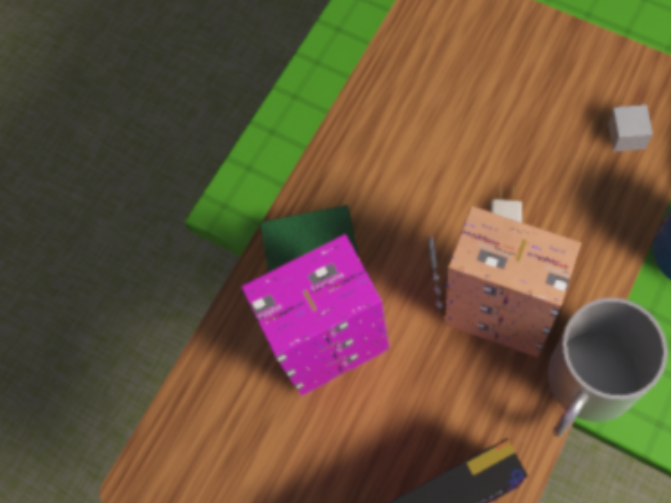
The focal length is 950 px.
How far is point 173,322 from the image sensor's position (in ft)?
6.094

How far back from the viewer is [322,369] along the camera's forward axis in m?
0.874

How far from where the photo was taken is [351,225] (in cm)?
94.6

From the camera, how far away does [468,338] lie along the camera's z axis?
0.927 metres

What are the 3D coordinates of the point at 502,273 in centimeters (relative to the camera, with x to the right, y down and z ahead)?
(13.5, 1.8, 75.8)

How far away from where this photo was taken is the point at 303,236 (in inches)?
37.29

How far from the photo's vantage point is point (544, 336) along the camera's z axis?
0.842 metres

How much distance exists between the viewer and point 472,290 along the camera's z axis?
79.7 cm

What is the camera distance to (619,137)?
94.6cm

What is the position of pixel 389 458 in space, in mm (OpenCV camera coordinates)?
(52, 193, 897)
